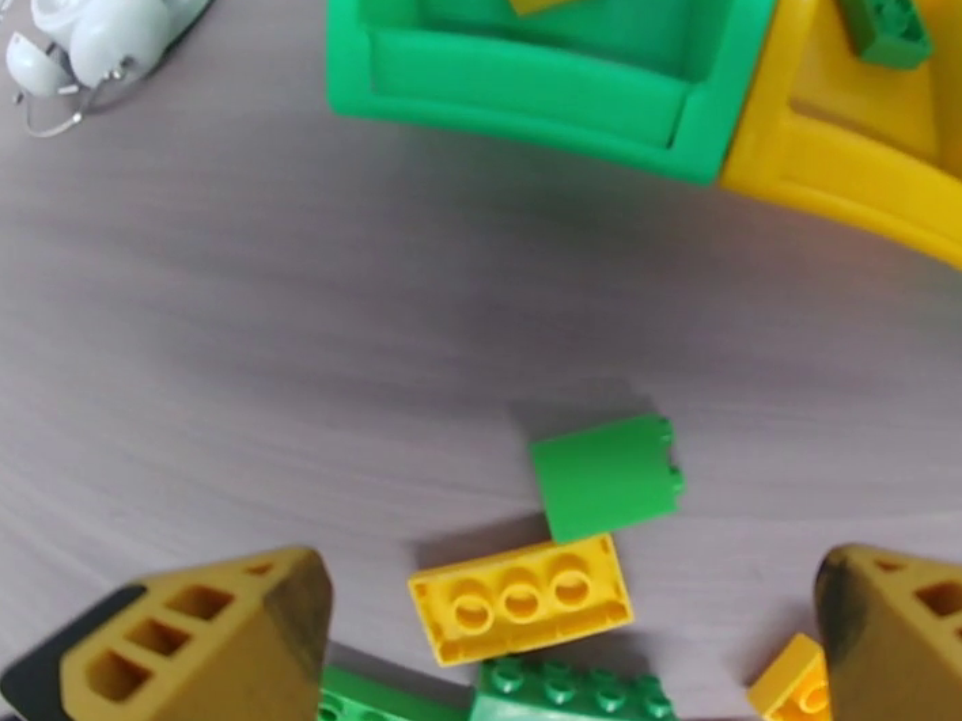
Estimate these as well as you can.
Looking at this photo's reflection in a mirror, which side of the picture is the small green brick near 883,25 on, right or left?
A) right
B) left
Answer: B) left
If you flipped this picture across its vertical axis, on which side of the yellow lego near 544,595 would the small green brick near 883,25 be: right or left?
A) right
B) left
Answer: B) left
